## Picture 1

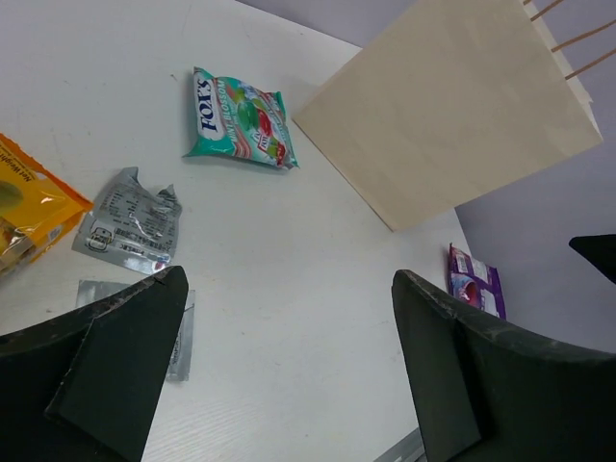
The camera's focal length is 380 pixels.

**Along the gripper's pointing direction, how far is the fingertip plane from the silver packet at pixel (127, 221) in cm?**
17

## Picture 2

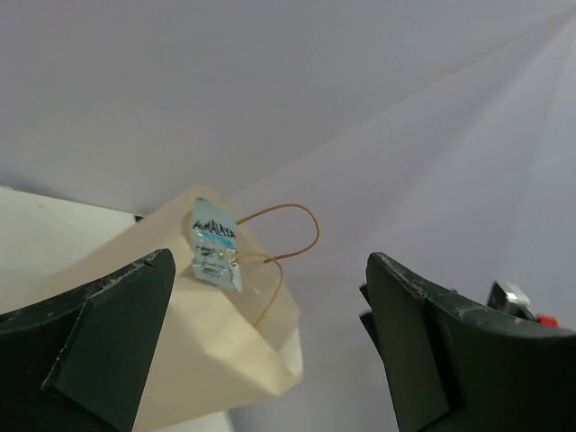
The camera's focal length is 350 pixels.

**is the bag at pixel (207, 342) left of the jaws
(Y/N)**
Y

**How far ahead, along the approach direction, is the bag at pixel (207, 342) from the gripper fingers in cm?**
7

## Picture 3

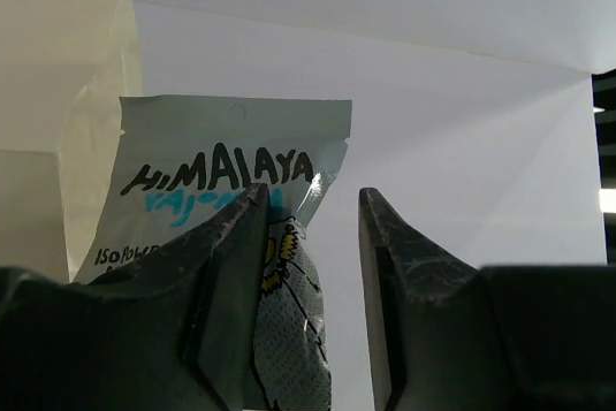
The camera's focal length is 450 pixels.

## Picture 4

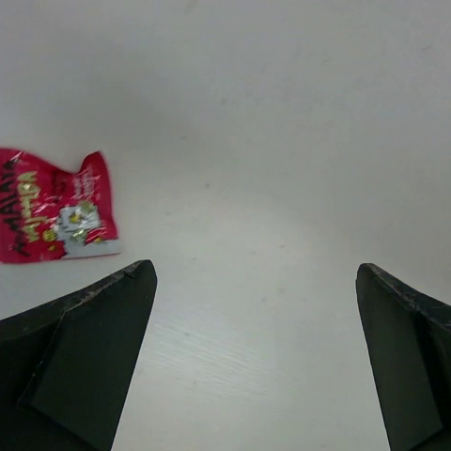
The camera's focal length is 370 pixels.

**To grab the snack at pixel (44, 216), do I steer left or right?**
left

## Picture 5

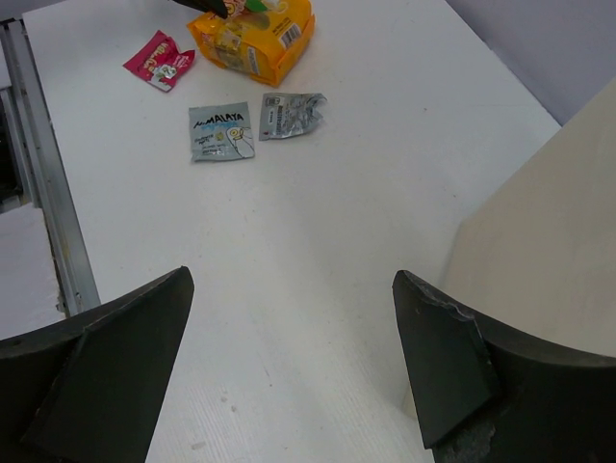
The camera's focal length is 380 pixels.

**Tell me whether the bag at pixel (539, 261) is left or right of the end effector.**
right

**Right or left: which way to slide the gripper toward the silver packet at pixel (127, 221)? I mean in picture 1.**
left

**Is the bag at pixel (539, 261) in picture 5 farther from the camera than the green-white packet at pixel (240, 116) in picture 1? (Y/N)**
N

